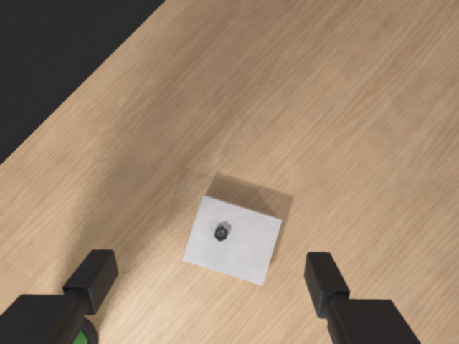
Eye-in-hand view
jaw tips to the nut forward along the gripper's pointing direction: 24 cm
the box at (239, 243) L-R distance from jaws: 2 cm to the right
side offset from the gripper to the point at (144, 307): 14 cm to the left
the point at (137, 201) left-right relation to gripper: Left
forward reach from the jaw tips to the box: 24 cm
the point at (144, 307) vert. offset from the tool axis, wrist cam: 29 cm down
